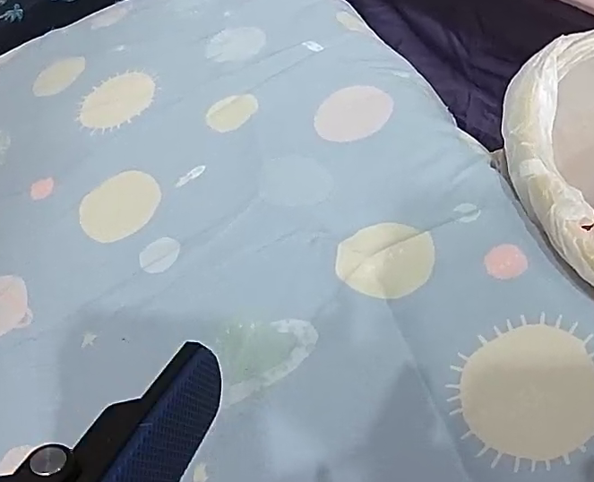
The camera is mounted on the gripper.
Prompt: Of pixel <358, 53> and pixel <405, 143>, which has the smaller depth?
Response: Pixel <405, 143>

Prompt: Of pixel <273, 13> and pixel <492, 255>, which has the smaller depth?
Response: Pixel <492, 255>

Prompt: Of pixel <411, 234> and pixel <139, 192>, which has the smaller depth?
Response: Pixel <411, 234>

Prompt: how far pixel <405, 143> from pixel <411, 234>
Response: Around 6.3 cm

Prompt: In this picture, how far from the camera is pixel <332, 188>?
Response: Around 28.9 cm

